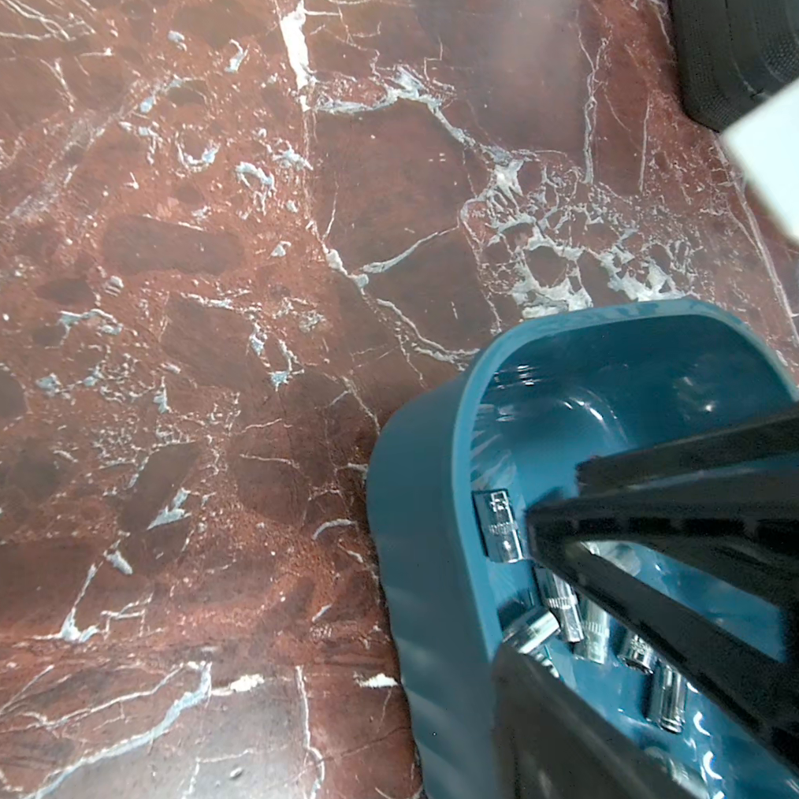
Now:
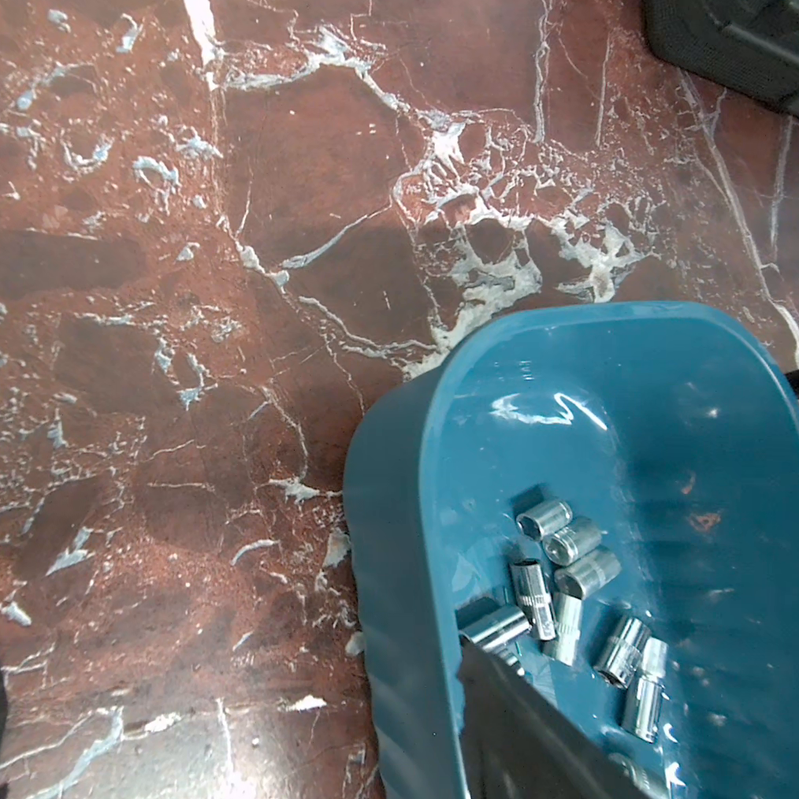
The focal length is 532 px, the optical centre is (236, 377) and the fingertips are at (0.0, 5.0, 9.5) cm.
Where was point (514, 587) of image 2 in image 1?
[540, 590]
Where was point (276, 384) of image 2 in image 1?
[355, 375]
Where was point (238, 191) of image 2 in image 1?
[325, 200]
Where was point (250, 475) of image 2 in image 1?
[331, 457]
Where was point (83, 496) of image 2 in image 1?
[183, 460]
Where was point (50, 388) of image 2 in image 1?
[158, 357]
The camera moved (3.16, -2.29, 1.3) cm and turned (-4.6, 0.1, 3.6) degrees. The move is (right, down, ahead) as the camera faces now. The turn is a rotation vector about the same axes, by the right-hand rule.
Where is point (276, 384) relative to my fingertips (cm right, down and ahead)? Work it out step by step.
Match in image 1: (355, 375)
Lens distortion: small
With the camera's turn undone = (355, 375) rotated by (4.6, -0.1, -3.6) degrees = (353, 325)
Disparity in x = 353 - 276 = 77 px
Pixels from centre = 353 - 236 = 117 px
Depth = (focal length * move right - pixels from centre * move ahead) / disparity = (532 * 3.16 - 117 * 1.3) / 77 = (1681.12 - 152.1) / 77 = 1529.02 / 77 = 19.9 cm
Right of the camera = (x - centre x) * depth / focal length = (276 - 236) * 19.9 / 532 = 1.5 cm
Down from the camera = (y - centre y) * depth / focal length = (384 - 377) * 19.9 / 532 = 0.3 cm
From the fingertips = (right, down, depth) - fingertips = (1.5, 0.3, 19.9) - (0.0, 5.0, 9.5) = (1.5, -4.7, 10.4) cm
Between the fingers? no
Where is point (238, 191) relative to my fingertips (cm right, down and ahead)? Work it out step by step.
Match in image 1: (325, 200)
Lens distortion: small
With the camera's turn undone = (325, 200) rotated by (4.6, -0.1, -3.6) degrees = (314, 146)
Disparity in x = 314 - 238 = 76 px
Pixels from centre = 314 - 236 = 78 px
Depth = (focal length * move right - pixels from centre * move ahead) / disparity = (532 * 3.16 - 78 * 1.3) / 76 = (1681.12 - 101.4) / 76 = 1579.72 / 76 = 20.8 cm
Right of the camera: about 0.1 cm
Down from the camera: about -6.8 cm
From the fingertips = (right, down, depth) - fingertips = (0.1, -6.8, 20.8) - (0.0, 5.0, 9.5) = (0.1, -11.8, 11.3) cm
Between the fingers? no
